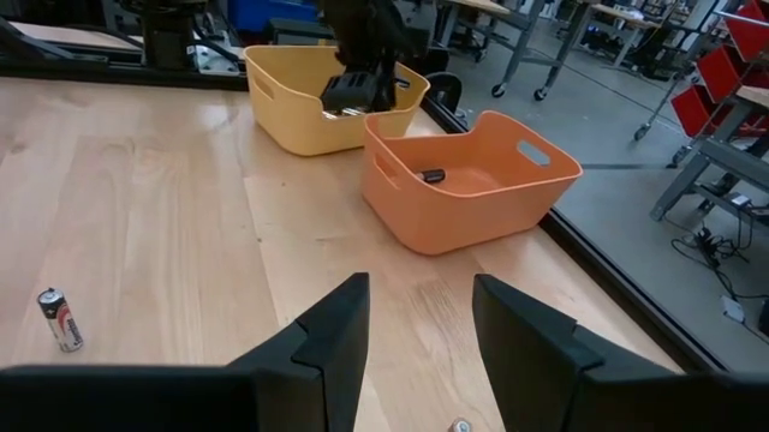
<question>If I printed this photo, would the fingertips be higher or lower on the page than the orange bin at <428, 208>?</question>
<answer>lower</answer>
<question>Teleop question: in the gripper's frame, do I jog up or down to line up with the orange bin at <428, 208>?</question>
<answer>down</answer>
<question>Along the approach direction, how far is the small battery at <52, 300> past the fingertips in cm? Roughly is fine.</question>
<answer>7 cm</answer>
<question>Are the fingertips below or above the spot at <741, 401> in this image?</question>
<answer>above</answer>
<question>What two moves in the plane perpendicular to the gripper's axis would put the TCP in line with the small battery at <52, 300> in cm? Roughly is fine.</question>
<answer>18 cm to the left, 5 cm down</answer>
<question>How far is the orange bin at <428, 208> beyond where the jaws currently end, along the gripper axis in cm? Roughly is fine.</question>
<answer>20 cm</answer>
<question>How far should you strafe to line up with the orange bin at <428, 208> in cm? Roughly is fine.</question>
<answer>2 cm to the right</answer>
